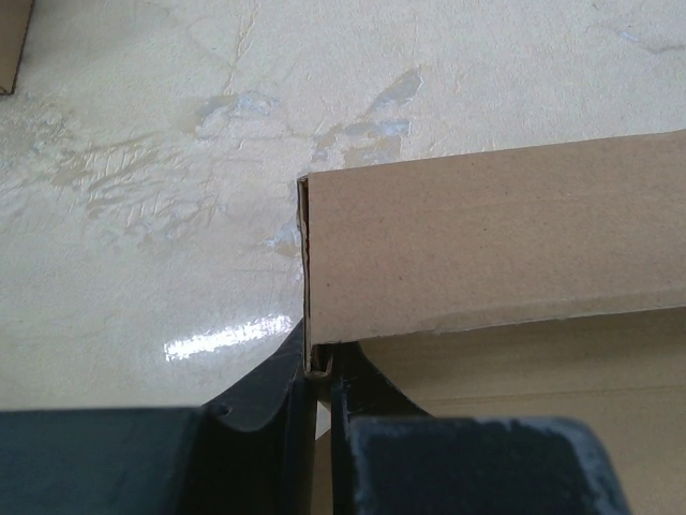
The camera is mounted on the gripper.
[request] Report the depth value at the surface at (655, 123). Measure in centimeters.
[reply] 19.6cm
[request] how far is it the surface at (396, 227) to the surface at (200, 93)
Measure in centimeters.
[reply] 17.6cm
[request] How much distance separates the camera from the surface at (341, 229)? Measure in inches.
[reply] 3.9in
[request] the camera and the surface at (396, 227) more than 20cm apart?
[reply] no
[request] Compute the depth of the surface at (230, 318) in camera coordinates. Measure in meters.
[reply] 0.195m
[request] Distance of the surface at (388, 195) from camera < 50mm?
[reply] no
